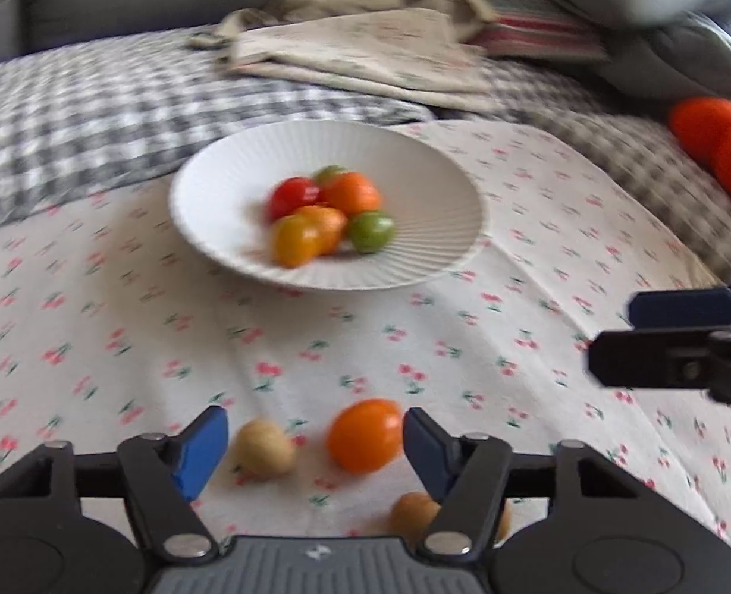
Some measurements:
<question>Which has the larger distance to the camera, the spot at pixel (455, 398) or the spot at pixel (295, 24)?
1) the spot at pixel (295, 24)
2) the spot at pixel (455, 398)</question>
<answer>1</answer>
<question>For this image, is the spot at pixel (49, 455) less than 0.14 m away from the camera?
1) No
2) Yes</question>
<answer>2</answer>
<question>How much distance separates the camera from the spot at pixel (11, 368)?
1) 0.37 m
2) 0.20 m
3) 0.11 m</question>
<answer>2</answer>
<question>Distance between the spot at pixel (358, 206) and the spot at pixel (147, 193) please
1) 0.18 m
2) 0.12 m
3) 0.27 m
4) 0.08 m</question>
<answer>1</answer>
<question>For this image, determine the depth of the spot at pixel (358, 206).
1) 0.83 m
2) 0.49 m
3) 0.29 m</question>
<answer>3</answer>
